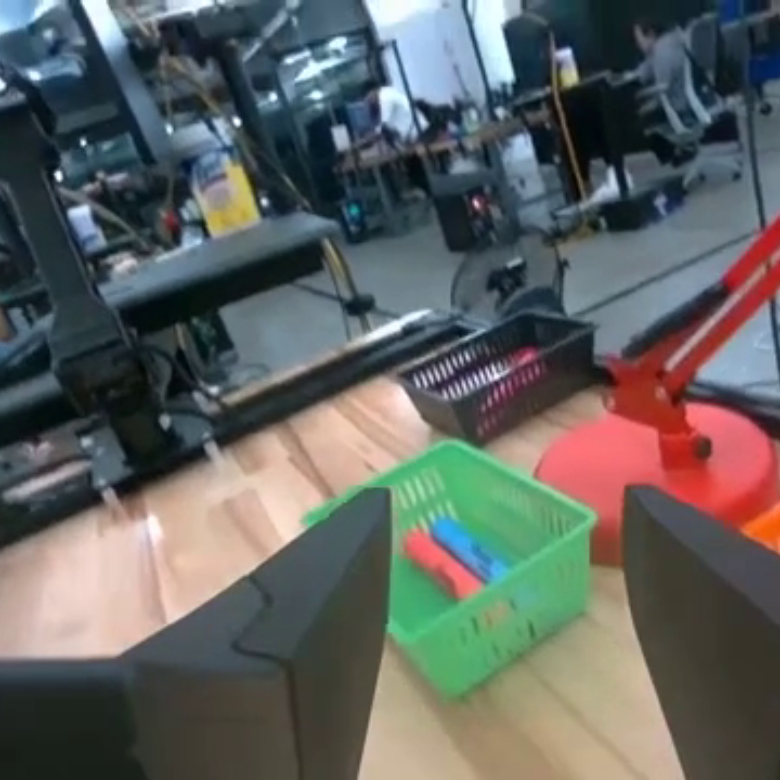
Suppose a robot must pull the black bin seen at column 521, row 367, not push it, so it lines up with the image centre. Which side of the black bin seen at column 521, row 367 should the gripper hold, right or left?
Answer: left
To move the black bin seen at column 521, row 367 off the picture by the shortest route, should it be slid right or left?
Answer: right
